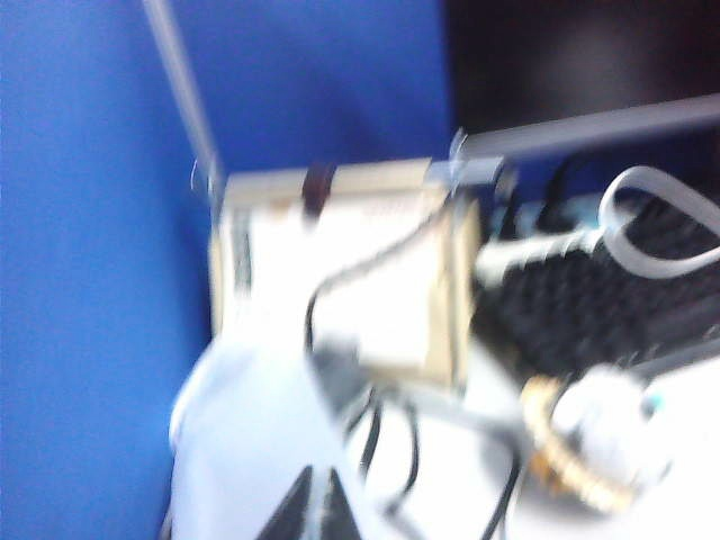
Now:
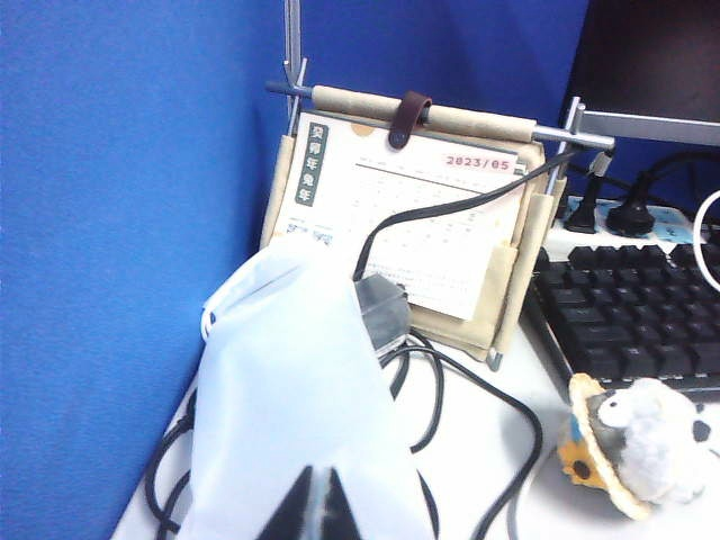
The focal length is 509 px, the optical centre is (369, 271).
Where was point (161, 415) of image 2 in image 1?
[146, 533]
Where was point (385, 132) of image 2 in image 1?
[301, 200]
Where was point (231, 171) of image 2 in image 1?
[166, 274]
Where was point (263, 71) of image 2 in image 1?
[176, 172]
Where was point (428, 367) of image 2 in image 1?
[400, 416]
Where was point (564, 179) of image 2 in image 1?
[474, 202]
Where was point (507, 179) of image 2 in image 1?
[417, 219]
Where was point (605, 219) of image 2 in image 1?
[536, 221]
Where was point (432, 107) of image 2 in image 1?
[337, 169]
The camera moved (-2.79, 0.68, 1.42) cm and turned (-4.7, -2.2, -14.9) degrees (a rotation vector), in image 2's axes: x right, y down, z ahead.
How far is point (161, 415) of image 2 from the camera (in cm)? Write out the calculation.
In image 1: (146, 533)
Lens distortion: small
With the camera's turn undone = (146, 533) rotated by (4.7, 2.2, 14.9) degrees = (124, 419)
Disparity in x = 124 - 161 = -37 px
Pixels from centre = 124 - 369 = -245 px
Depth = (focal length * move right - pixels from centre * move ahead) / disparity = (509 * (-2.79) - (-245) * 1.42) / (-37) = (-1420.11 - (-347.9)) / (-37) = -1072.21 / (-37) = 29.0 cm
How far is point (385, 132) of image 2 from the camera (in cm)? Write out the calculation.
In image 1: (301, 200)
Lens distortion: small
With the camera's turn undone = (301, 200) rotated by (4.7, 2.2, 14.9) degrees = (346, 145)
Disparity in x = 346 - 385 = -39 px
Pixels from centre = 346 - 369 = -23 px
Depth = (focal length * move right - pixels from centre * move ahead) / disparity = (509 * (-2.79) - (-23) * 1.42) / (-39) = (-1420.11 - (-32.66)) / (-39) = -1387.45 / (-39) = 35.6 cm
